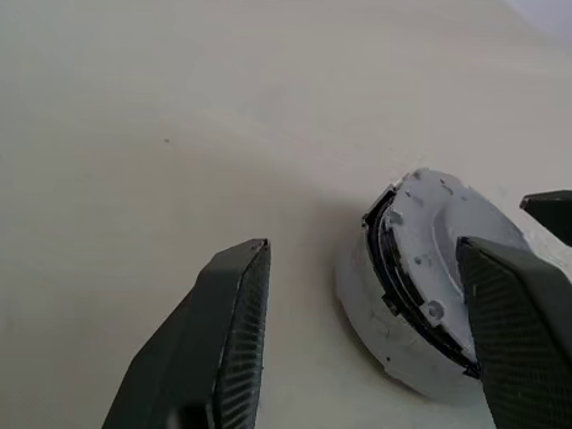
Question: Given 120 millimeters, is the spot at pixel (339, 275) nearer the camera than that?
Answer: No

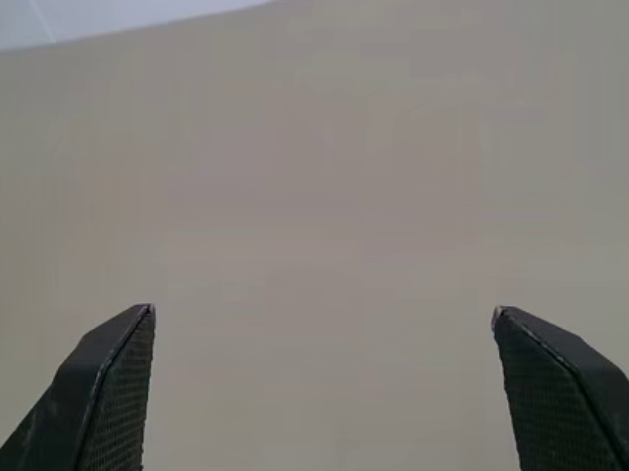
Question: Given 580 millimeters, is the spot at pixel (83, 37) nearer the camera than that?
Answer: No

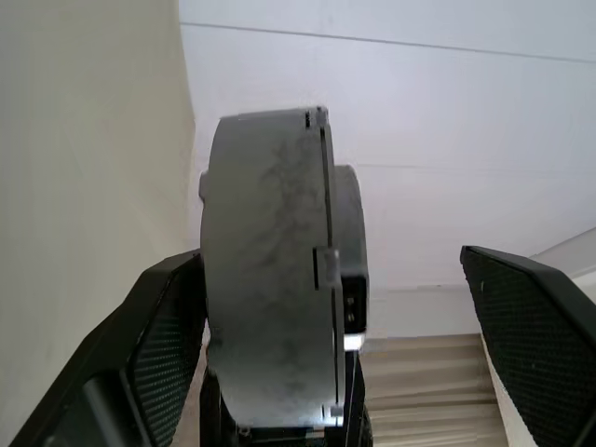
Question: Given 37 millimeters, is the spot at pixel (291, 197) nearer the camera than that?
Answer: No

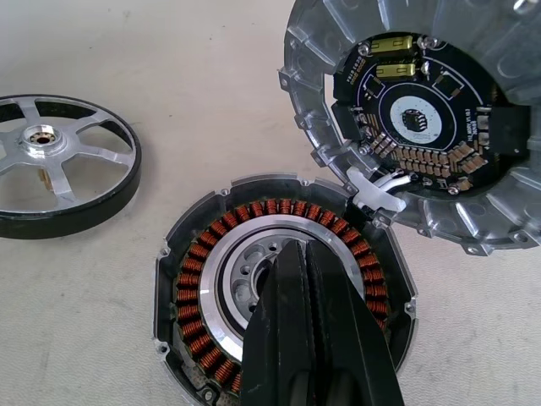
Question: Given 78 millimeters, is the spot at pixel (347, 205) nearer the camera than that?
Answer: No

